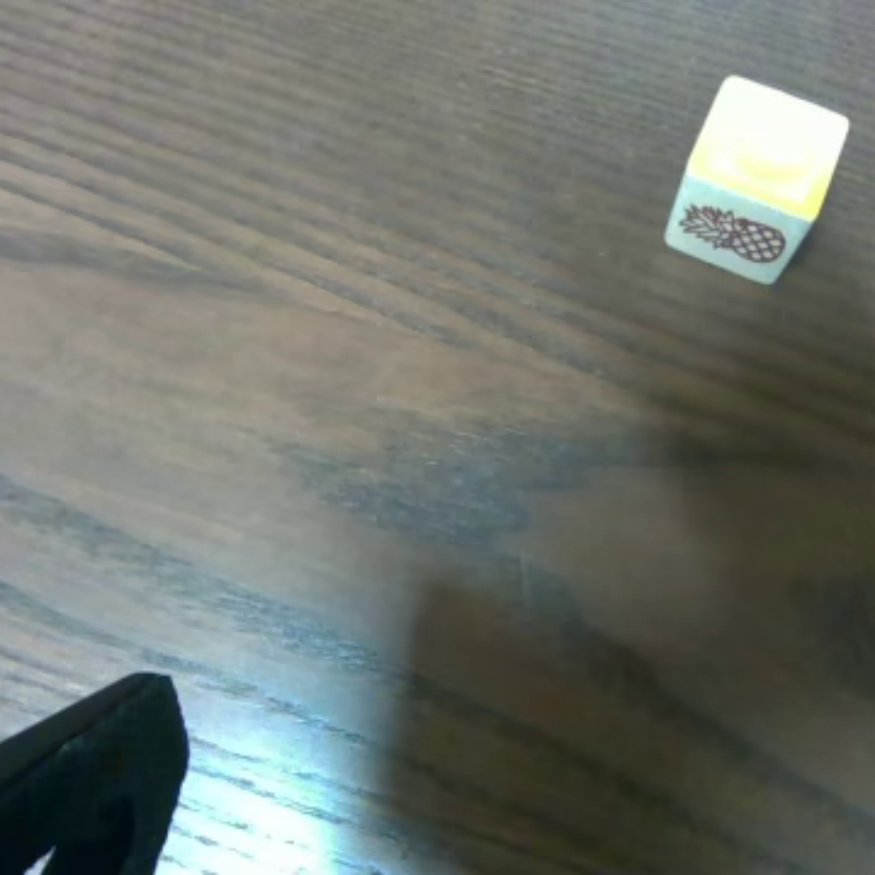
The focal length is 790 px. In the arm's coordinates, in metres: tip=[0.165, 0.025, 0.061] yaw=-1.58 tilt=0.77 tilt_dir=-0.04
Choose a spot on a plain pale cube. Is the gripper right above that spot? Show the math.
Plain pale cube: at (771, 137)
Where the gripper would land: (521, 708)
Gap right in the image ≈ 0.052 m
Gap up in the image ≈ 0.118 m
Image right, in the arm's axes = (cos(yaw), sin(yaw)) = (cos(-1.58), sin(-1.58)) = (-0.009, -1.000)
Image up, in the arm's axes = (-sin(yaw), cos(yaw)) = (1.000, -0.009)
Move = gap right × image right + gap up × image up = 0.052 × (-0.009, -1.000) + 0.118 × (1.000, -0.009) = (0.118, -0.053) m
Target = tip + move = (0.165, 0.025) + (0.118, -0.053) = (0.283, -0.028) m
Distance to move = √(0.118² + (-0.053)²) = 0.129 m
Lined up (within 0.02 m)? 0.129 ≥ 0.02, so no
